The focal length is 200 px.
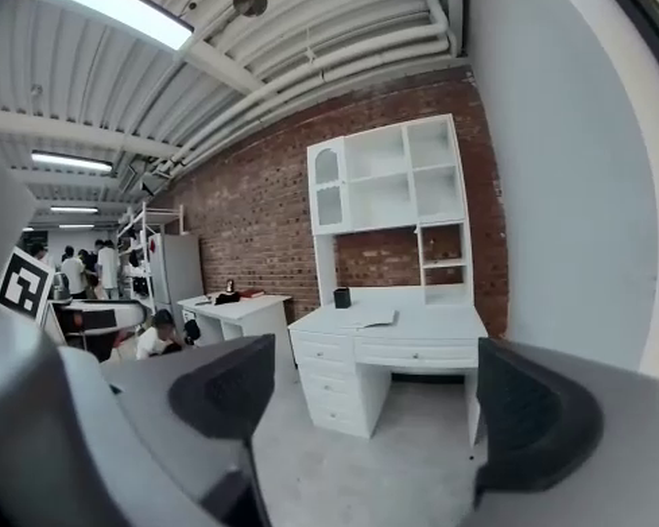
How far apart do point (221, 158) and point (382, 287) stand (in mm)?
2591

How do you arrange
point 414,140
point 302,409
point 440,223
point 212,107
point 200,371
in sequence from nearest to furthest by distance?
point 200,371, point 440,223, point 414,140, point 302,409, point 212,107

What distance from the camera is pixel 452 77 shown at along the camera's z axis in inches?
40.27

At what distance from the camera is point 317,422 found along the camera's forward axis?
1217 mm

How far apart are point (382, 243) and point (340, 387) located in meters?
1.022

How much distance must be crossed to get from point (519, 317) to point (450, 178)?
1041mm

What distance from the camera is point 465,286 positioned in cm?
108.9

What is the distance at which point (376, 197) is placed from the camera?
4.649 ft

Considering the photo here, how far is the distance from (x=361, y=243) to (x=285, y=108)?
149.4cm

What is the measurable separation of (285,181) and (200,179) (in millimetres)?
1768

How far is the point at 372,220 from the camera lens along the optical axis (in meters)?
1.458

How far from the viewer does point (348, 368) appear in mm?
1019

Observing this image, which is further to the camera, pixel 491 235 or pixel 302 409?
pixel 302 409

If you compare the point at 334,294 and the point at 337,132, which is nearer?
the point at 334,294

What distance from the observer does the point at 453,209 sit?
116.4 centimetres

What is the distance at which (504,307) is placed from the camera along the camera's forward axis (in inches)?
44.17

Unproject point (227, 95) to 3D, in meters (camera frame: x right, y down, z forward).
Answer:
(-1.232, -1.803, 1.775)

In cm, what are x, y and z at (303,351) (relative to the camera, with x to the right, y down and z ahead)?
(-15.5, 49.8, 114.5)

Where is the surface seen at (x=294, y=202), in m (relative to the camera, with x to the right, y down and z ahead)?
(-0.341, -0.564, 1.885)

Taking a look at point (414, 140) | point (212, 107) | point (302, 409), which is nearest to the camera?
point (414, 140)

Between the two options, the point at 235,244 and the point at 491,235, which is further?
the point at 235,244

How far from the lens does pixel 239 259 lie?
2.391 metres

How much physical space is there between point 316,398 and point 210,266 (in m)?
2.324
